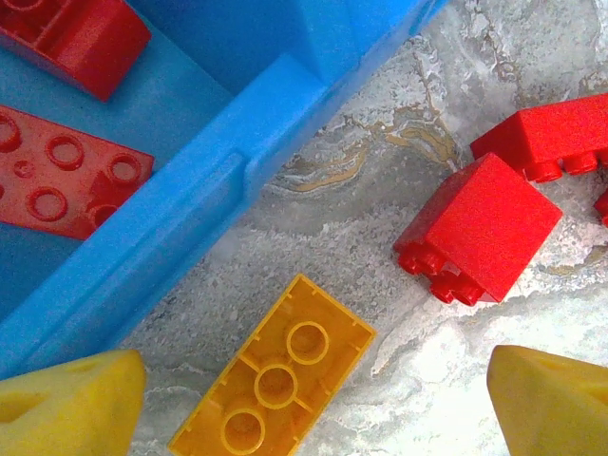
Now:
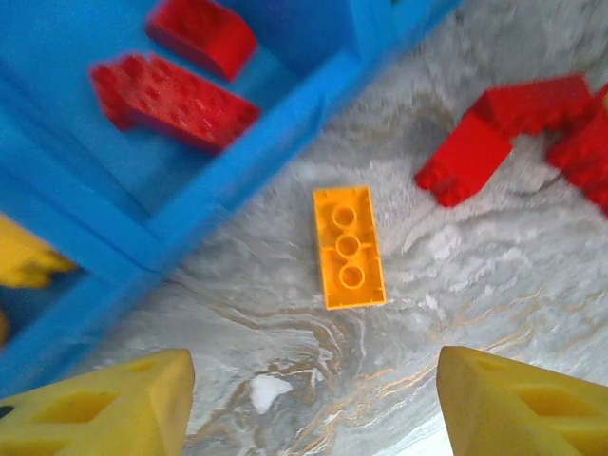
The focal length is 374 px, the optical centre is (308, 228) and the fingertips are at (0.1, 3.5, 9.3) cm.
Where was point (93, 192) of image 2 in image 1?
out of view
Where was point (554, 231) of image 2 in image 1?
[605, 328]
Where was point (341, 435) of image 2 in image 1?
out of view
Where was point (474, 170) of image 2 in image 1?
[494, 260]
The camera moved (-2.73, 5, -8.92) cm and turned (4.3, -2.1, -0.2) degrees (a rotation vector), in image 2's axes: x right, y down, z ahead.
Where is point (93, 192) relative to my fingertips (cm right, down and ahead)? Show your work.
Same point in image 1: out of view, so can't triangulate
Depth by eye ≈ 12.7 cm
Right of the camera = (x − centre x) × depth / focal length = (93 − 308) × 12.7 / 374 = -7.3 cm
Down from the camera = (y − centre y) × depth / focal length = (192 − 228) × 12.7 / 374 = -1.2 cm
From the fingertips = (right, down, depth) − fingertips = (-7.3, -1.2, 12.7) − (0.1, 3.5, 9.3) = (-7.4, -4.7, 3.4) cm
If I closed now, would that point be between the fingertips? no
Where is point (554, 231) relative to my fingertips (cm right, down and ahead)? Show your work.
Same point in image 1: (605, 328)
Lens distortion: small
Without the rotation = (605, 328) rotated by (-4.3, 2.1, 0.2) degrees = (635, 364)
Disparity in y = 364 − 231 = 133 px
Pixels from centre = 364 − 228 = 136 px
Depth = (focal length × move down − pixels from centre × move ahead) / disparity = (374 × 5 − 136 × (-8.92)) / 133 = (1870 − (-1213.12)) / 133 = 3083.12 / 133 = 23.2 cm
Right of the camera = (x − centre x) × depth / focal length = (554 − 308) × 23.2 / 374 = 15.3 cm
Down from the camera = (y − centre y) × depth / focal length = (231 − 228) × 23.2 / 374 = 0.2 cm
From the fingertips = (right, down, depth) − fingertips = (15.3, 0.2, 23.2) − (0.1, 3.5, 9.3) = (15.2, -3.3, 13.9) cm
If I closed now, would that point be between the fingertips? no
